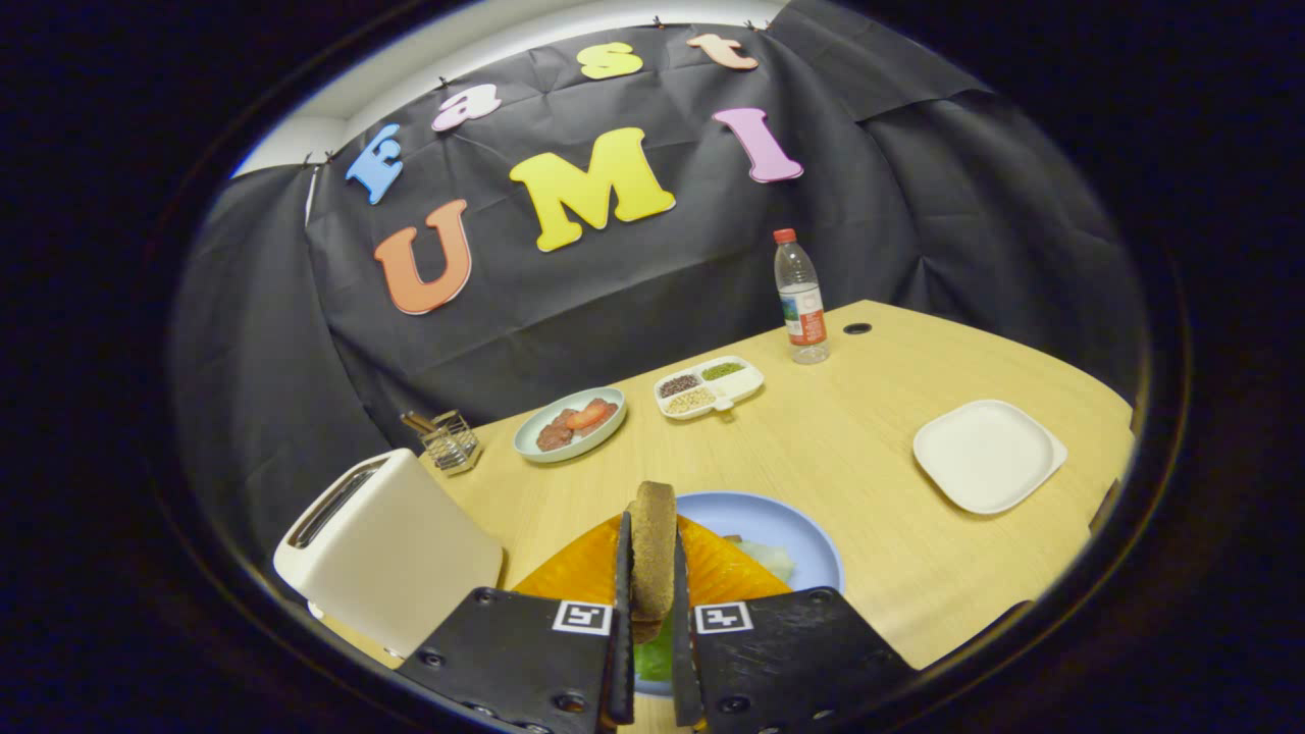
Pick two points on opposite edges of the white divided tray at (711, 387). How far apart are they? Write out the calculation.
Physical span ≈ 17.1 cm
Opposite edges: (658, 405), (759, 371)
Span in pixels = √((759 − 658)² + (405 − 371)²) = 107 px
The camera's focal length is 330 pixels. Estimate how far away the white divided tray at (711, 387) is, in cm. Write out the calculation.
Depth = focal length × physical span ÷ span in pixels = 330 × 17.1 ÷ 107 = 52.7 cm
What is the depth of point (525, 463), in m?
0.47
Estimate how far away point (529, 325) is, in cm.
77.2
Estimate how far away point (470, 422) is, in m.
0.81
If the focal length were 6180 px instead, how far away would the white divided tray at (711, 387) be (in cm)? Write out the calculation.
Depth = focal length × physical span ÷ span in pixels = 6180 × 17.1 ÷ 107 = 987.6 cm
